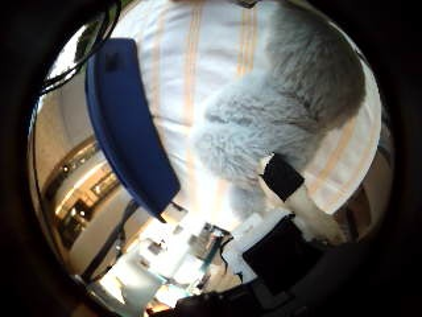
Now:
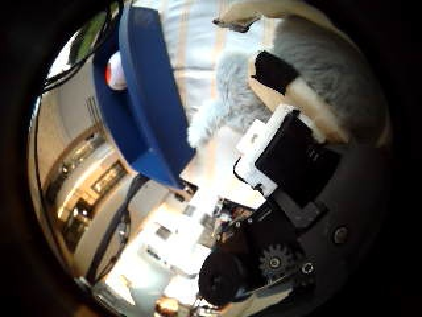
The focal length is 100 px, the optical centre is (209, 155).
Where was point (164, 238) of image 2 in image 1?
[155, 253]
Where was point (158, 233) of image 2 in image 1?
[150, 248]
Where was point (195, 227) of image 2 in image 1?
[183, 247]
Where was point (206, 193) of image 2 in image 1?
[194, 216]
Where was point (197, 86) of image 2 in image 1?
[174, 137]
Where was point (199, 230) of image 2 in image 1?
[186, 249]
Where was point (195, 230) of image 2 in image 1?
[182, 249]
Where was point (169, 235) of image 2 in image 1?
[160, 251]
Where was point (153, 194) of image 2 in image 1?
hidden
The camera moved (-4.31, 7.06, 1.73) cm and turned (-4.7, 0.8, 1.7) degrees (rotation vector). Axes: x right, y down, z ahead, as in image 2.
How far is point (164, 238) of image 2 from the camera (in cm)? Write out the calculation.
Same point in image 1: (155, 253)
Lens distortion: too large to triangulate
Depth by eye ≈ 24.0 cm
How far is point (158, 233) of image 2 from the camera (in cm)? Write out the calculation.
Same point in image 1: (150, 248)
Lens distortion: too large to triangulate
Depth by eye ≈ 24.3 cm
